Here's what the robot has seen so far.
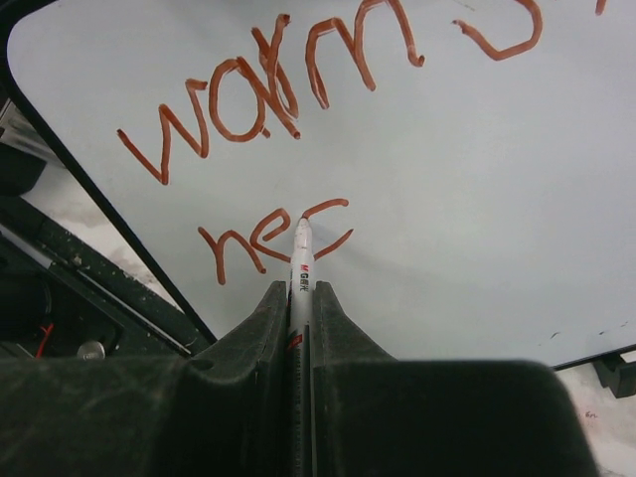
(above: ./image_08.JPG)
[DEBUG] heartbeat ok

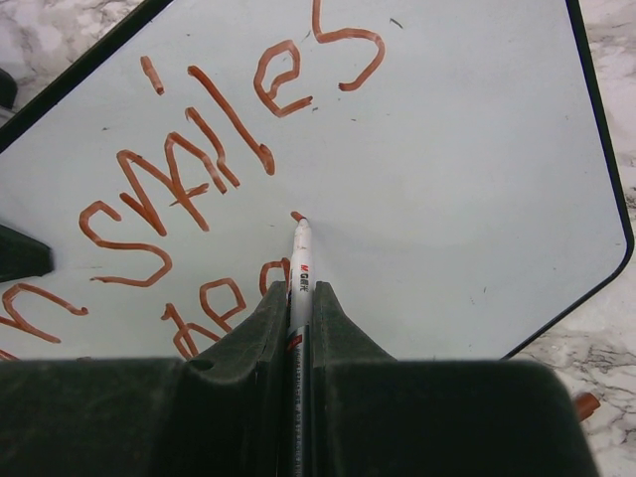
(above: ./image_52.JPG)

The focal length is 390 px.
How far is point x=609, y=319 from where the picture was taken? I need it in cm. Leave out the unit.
29.1
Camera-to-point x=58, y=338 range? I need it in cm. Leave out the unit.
17.7
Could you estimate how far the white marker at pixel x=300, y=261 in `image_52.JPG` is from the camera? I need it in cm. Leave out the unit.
15.7
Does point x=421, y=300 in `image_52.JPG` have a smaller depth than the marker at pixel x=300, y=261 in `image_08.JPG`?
No
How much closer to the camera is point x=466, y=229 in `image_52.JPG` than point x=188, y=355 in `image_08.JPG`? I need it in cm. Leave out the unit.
13.1
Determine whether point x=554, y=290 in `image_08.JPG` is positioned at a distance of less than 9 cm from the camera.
No
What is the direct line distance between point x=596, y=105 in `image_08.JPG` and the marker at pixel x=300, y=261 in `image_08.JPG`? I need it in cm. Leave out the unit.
13.3
